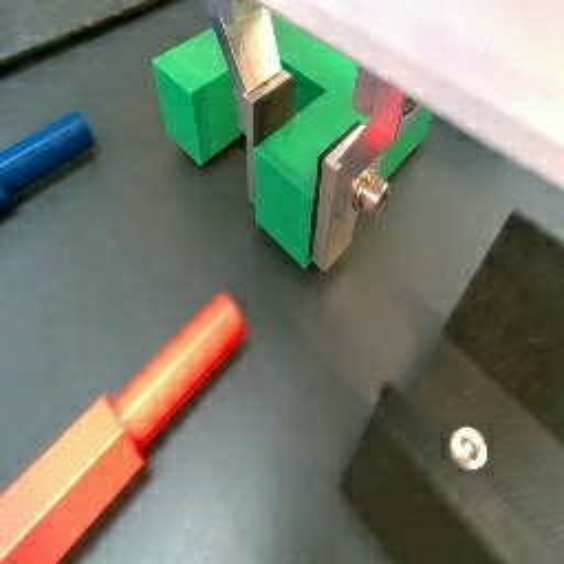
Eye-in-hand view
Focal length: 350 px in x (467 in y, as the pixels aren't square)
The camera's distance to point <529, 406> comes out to 11.3cm.
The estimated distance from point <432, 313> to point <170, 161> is 14.0cm.
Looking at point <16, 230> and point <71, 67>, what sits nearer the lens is point <16, 230>.
